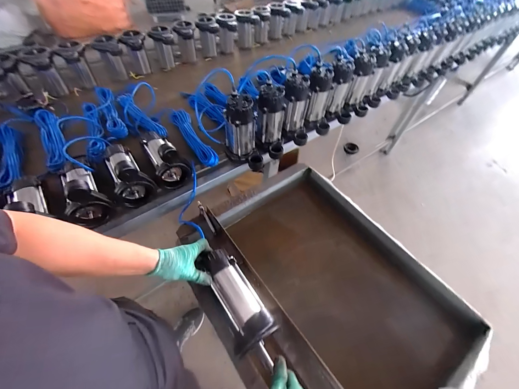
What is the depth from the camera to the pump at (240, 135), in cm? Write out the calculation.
Edge pixels: (244, 93), (253, 170)
Physical size across the view ≈ 27.4 cm
Size in pixels = √((253 - 244)² + (170 - 93)²) = 78 px
Focal length ≈ 240 px
Distance = focal length × physical size / size in pixels = 240 × 27.4 / 78 = 84.3 cm
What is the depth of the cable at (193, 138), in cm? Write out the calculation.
Edge pixels: (174, 110), (214, 166)
Physical size across the view ≈ 28.2 cm
Size in pixels = √((214 - 174)² + (166 - 110)²) = 69 px
Distance = focal length × physical size / size in pixels = 240 × 28.2 / 69 = 98.1 cm
